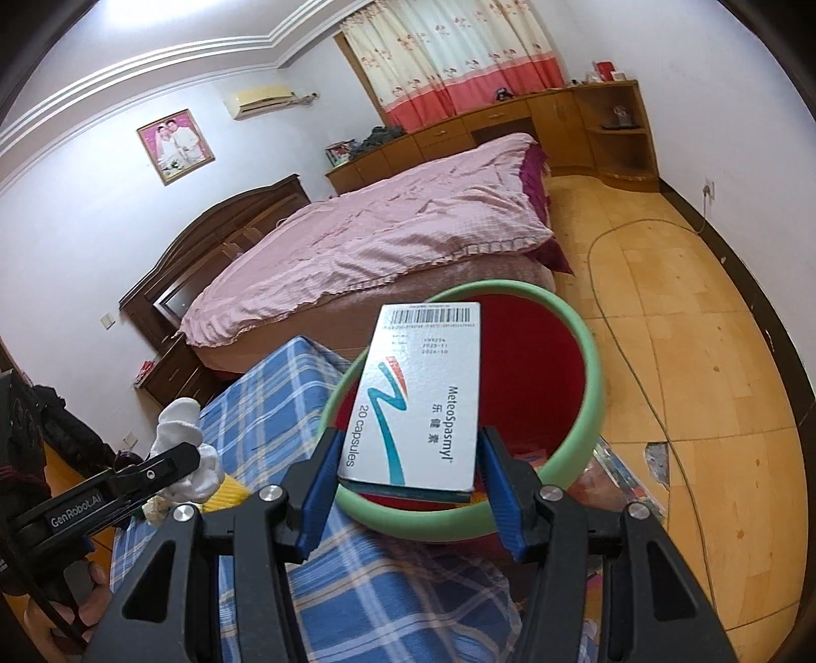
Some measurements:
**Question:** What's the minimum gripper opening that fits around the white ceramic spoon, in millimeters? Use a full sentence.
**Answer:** I don't see any white ceramic spoon in this image.

